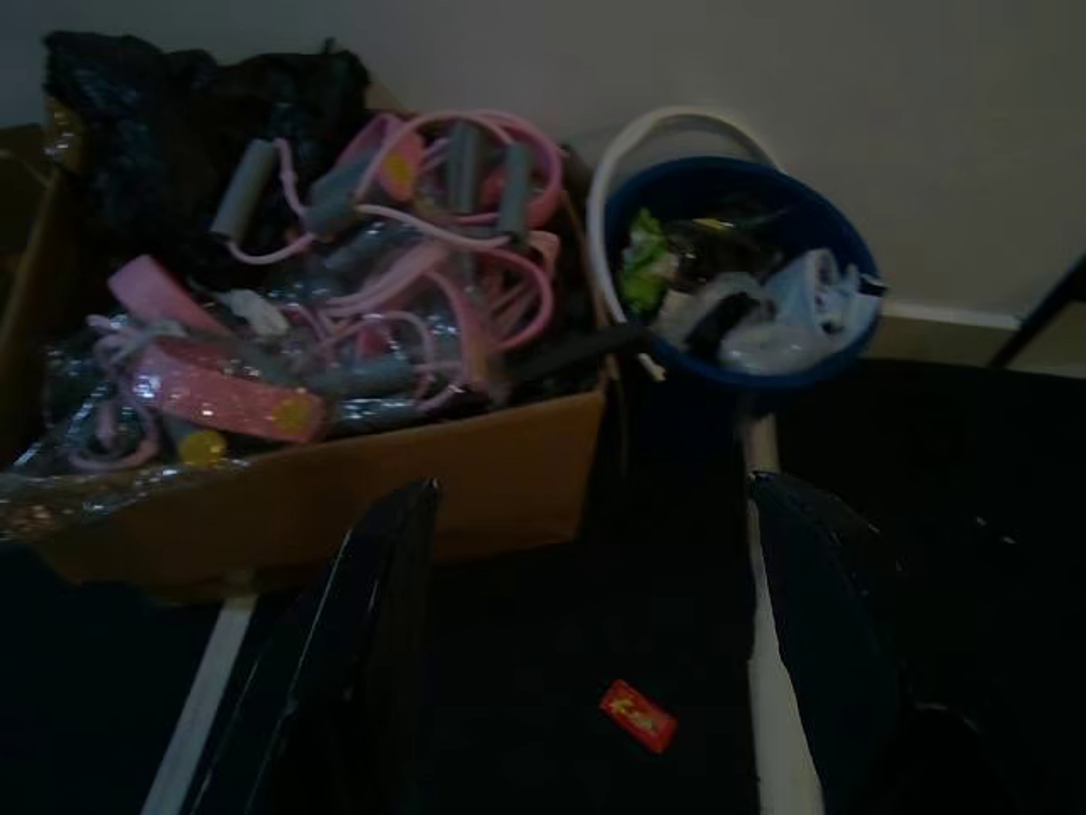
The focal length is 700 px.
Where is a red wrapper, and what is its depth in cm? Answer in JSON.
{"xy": [638, 715], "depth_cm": 78.1}
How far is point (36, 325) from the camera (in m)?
0.627
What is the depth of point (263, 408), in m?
0.542
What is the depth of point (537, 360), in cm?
63.7
